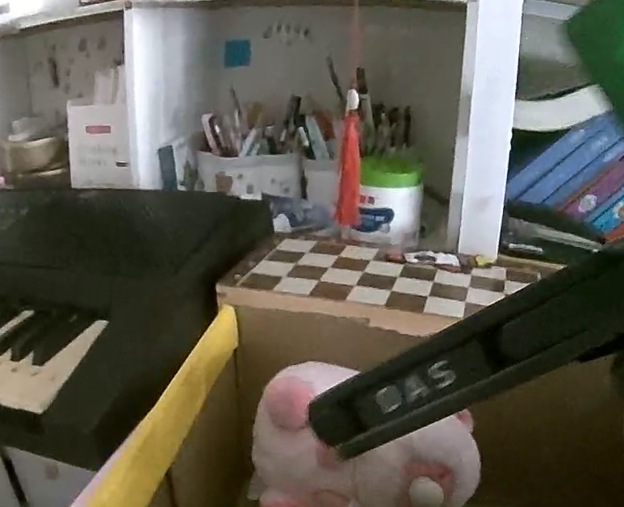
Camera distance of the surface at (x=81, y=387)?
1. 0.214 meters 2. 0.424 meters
2
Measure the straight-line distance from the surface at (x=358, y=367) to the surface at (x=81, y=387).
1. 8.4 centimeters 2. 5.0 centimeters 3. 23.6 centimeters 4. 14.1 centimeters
3
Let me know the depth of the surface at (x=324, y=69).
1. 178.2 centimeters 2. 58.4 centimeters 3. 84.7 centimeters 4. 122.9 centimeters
3
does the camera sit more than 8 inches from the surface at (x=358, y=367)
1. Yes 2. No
1
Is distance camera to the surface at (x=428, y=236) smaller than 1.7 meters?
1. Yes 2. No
1
